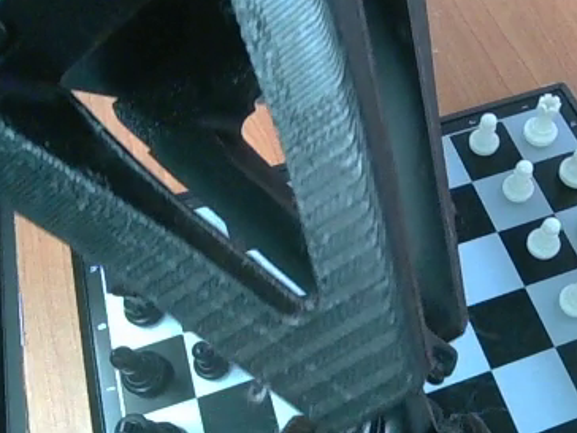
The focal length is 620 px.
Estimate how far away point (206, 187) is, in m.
0.118
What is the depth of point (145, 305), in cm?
28.1
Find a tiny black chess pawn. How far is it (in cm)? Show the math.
Location: (206, 368)
Edges: (192, 349), (222, 377)
Span in pixels = sqrt((222 - 192)^2 + (377 - 349)^2) = 41 px
Physical span: about 1.8 cm
Depth = focal length * physical span / span in pixels = 620 * 1.8 / 41 = 27.2 cm
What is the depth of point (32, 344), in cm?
30.3
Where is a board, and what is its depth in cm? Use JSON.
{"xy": [555, 413], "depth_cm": 26.7}
